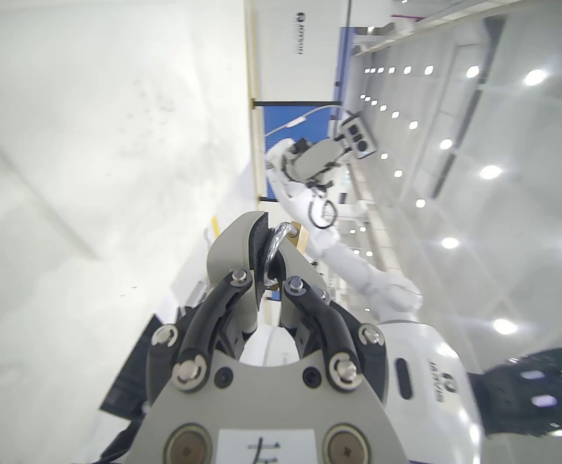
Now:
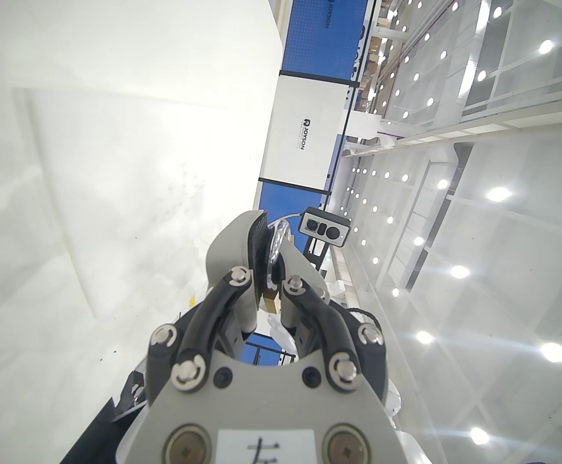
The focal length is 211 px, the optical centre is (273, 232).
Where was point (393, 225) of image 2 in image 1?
[417, 130]
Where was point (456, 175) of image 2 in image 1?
[487, 58]
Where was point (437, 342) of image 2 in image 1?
[464, 246]
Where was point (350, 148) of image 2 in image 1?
[360, 43]
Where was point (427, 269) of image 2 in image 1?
[454, 173]
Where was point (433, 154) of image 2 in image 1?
[460, 36]
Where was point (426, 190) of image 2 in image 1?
[453, 82]
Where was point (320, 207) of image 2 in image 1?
[331, 125]
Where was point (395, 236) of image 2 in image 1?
[419, 142]
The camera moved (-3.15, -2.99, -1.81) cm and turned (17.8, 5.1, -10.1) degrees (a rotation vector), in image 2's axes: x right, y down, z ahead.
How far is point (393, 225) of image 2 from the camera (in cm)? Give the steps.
In image 1: (417, 130)
Lens distortion: too large to triangulate
Depth ≈ 1051.2 cm
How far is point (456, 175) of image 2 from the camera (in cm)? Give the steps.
In image 1: (487, 58)
Lens distortion: too large to triangulate
Depth ≈ 737.7 cm
